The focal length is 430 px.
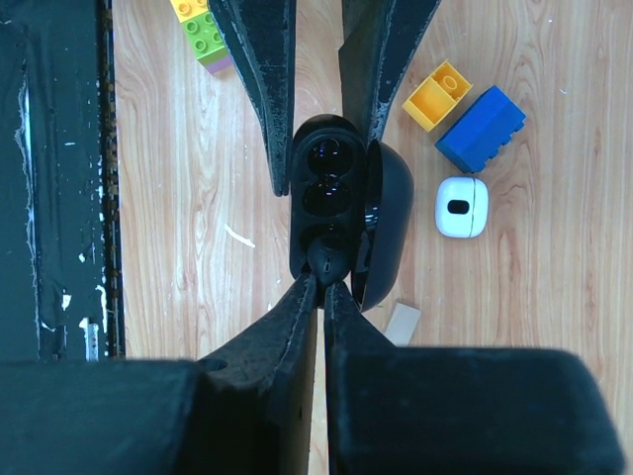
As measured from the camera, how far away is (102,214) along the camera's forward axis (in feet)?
1.322

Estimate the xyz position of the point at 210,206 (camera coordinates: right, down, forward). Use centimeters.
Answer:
(-9.7, -2.9, 39.7)

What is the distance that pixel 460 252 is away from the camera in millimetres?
390

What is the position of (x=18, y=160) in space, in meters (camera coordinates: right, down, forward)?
(-0.271, -0.070, 0.398)

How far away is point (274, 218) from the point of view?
0.395 m

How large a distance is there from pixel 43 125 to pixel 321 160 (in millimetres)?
369

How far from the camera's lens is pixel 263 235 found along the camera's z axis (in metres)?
0.397

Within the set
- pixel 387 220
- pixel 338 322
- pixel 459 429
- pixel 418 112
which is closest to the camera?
pixel 459 429

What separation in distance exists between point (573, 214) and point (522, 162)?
0.068 m

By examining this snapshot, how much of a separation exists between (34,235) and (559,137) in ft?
1.618

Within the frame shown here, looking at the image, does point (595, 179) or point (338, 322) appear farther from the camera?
point (595, 179)

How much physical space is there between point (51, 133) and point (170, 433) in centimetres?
44.5

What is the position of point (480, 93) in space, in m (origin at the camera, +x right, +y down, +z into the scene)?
(0.150, -0.132, 0.378)

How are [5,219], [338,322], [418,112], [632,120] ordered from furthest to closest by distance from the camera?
[5,219] > [632,120] > [418,112] > [338,322]

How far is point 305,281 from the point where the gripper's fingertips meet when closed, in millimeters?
12

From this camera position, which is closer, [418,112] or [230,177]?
[418,112]

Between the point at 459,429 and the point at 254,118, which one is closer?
the point at 459,429

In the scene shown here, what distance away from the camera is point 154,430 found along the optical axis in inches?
1.24

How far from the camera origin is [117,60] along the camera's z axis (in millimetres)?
390

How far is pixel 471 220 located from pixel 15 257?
417 millimetres

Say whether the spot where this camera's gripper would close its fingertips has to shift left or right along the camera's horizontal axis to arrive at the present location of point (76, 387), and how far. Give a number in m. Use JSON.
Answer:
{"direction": "left", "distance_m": 0.021}

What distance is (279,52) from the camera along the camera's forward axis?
0.381 feet

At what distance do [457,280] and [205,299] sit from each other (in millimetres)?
237

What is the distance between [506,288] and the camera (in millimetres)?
391

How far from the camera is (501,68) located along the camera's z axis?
0.376 metres

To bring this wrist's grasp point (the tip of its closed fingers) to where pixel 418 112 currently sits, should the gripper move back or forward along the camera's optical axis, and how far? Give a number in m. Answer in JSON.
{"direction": "forward", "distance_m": 0.190}

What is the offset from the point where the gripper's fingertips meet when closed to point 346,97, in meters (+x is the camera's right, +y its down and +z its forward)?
(0.009, -0.068, 0.005)
